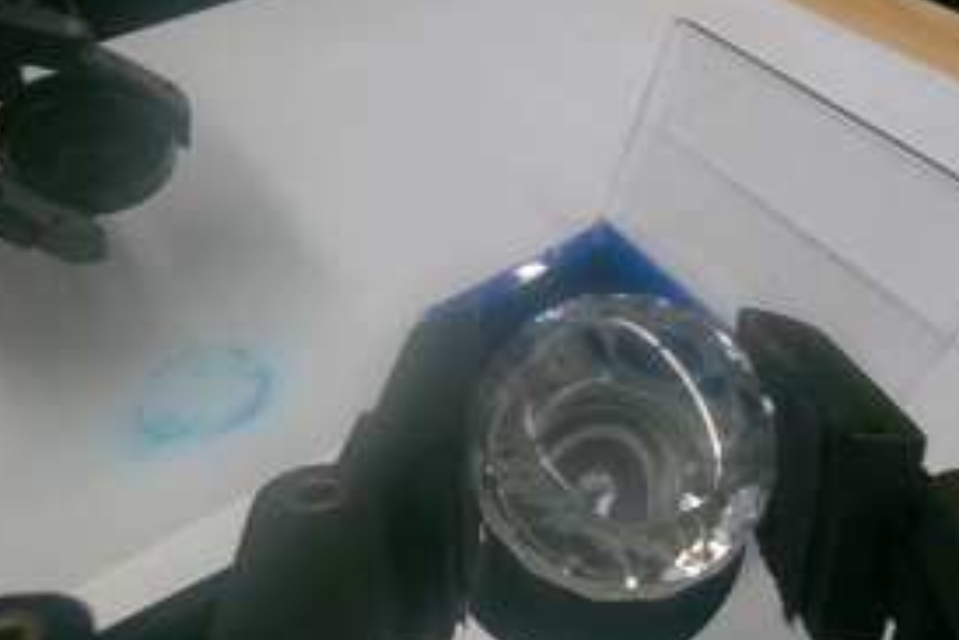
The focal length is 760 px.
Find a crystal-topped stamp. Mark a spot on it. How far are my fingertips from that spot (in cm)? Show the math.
Where the fingertips would meet: pixel (608, 393), depth ≈ 11.2 cm
Crystal-topped stamp: pixel (621, 452), depth ≈ 8.6 cm
Ahead = object depth − fingertip depth = 8.6 − 11.2 = -2.6 cm
Right of the fingertips ≈ -0.1 cm
Down from the fingertips ≈ 0.5 cm
Distance = √(ahead² + right² + down²) = √((-2.6)² + (-0.1)² + 0.5²) = 2.6 cm
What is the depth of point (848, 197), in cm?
24.1
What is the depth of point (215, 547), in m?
0.243
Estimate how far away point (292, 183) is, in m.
0.362
